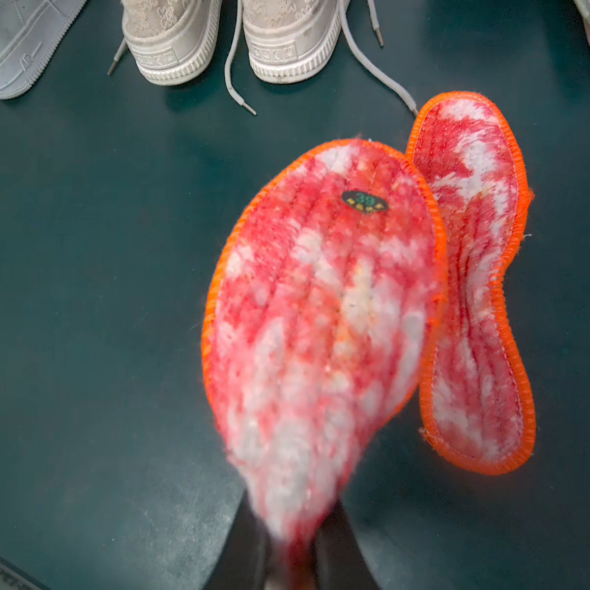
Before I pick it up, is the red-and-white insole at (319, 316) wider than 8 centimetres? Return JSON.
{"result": false}
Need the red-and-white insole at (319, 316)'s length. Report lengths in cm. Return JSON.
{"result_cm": 11.1}
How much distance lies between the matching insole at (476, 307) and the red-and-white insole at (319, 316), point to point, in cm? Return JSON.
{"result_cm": 15.8}
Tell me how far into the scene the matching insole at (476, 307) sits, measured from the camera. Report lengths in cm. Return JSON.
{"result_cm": 19.4}
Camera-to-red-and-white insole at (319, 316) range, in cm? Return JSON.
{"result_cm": 7.6}
